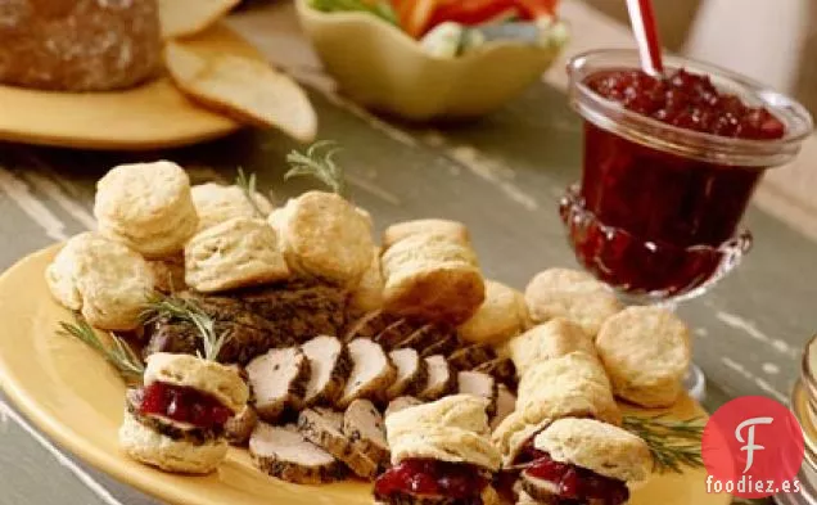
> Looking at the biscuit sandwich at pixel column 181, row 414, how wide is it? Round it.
Roughly 5 cm.
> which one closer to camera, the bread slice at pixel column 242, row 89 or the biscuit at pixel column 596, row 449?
The biscuit.
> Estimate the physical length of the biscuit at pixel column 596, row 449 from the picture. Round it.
Roughly 4 cm.
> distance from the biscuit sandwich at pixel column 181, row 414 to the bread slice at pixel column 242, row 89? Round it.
Roughly 45 cm.
